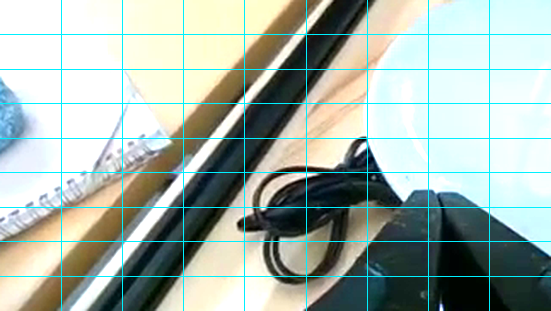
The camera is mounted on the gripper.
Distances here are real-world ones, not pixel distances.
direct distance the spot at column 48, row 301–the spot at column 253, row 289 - 12.3 cm.
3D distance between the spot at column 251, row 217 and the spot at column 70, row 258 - 11.1 cm.
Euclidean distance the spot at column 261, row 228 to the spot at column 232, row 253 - 2.1 cm.
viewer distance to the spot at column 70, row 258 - 34.9 cm.
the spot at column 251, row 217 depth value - 32.0 cm.
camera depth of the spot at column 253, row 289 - 29.6 cm.
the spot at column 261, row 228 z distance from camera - 31.0 cm.
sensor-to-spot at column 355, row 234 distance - 30.2 cm.
